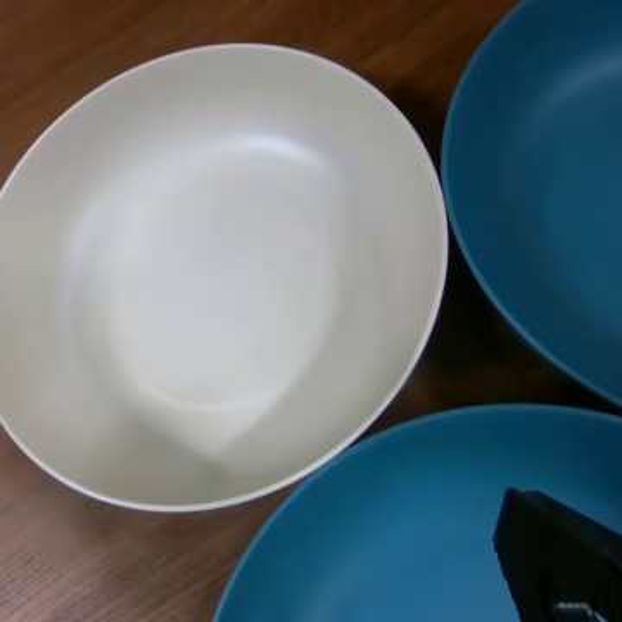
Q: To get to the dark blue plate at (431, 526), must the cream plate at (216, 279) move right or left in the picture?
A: right
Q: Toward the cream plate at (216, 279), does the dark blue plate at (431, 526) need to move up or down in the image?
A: up
